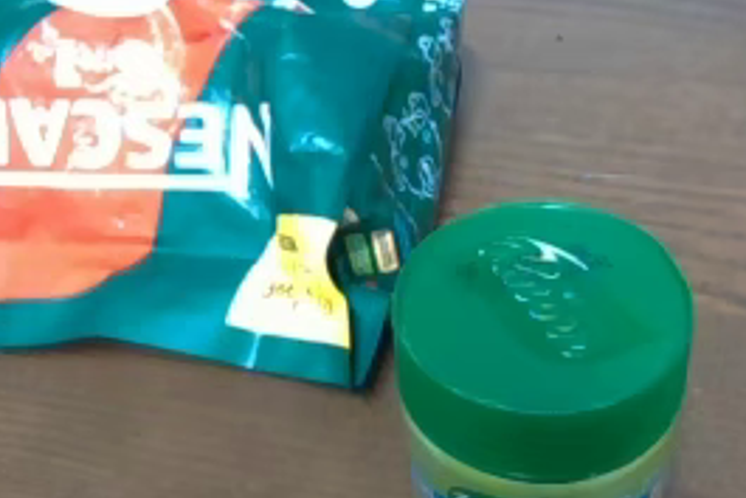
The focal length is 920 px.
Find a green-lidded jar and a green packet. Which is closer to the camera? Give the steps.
Green-lidded jar: pixel (541, 296), depth ≈ 19.9 cm
Green packet: pixel (128, 164), depth ≈ 29.1 cm
Compare the depths: 19.9 < 29.1
Answer: green-lidded jar
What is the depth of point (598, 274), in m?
0.203
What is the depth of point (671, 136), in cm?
38.2
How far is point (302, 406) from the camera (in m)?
0.286
